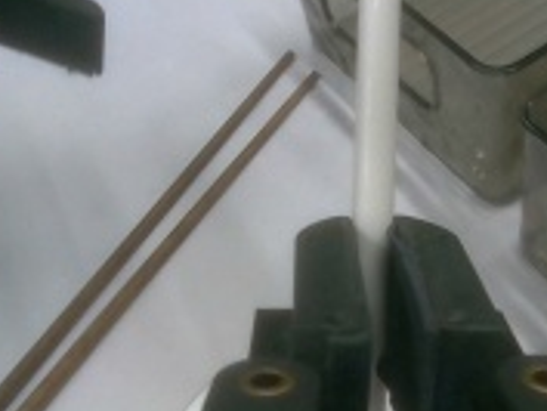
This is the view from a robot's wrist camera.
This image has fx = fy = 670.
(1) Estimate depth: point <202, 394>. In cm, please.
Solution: 25.5
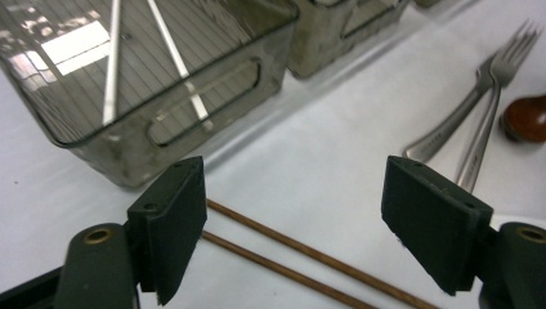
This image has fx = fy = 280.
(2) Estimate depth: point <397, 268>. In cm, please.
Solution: 19.1
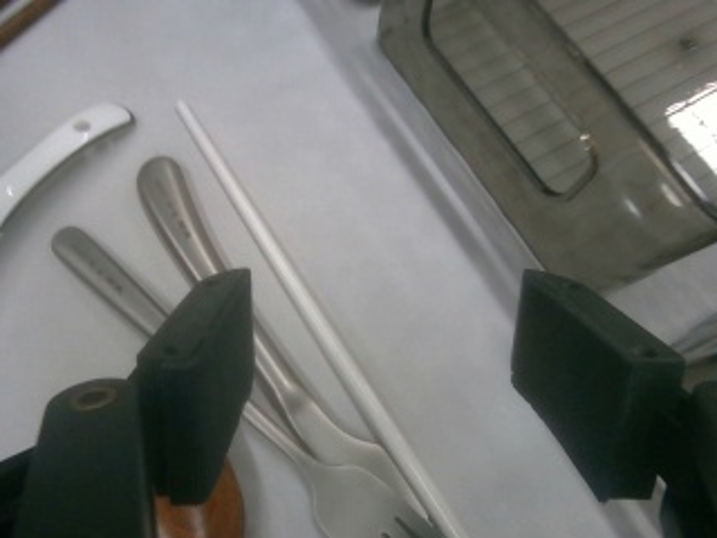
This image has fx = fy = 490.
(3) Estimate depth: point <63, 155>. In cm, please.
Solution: 17.9
